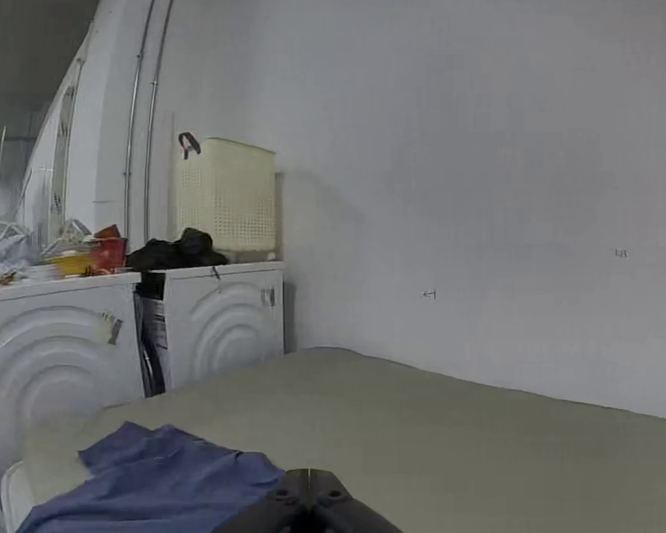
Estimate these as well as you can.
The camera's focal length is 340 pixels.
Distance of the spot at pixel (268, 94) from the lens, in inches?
62.7 in
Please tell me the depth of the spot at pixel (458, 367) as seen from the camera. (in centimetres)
110.1 cm
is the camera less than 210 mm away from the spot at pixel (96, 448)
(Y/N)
N
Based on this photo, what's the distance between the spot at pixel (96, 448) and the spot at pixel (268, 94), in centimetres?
165.5 cm
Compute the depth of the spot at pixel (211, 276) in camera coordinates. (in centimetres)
108.1 cm
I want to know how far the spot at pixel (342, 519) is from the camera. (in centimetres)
6.8 cm
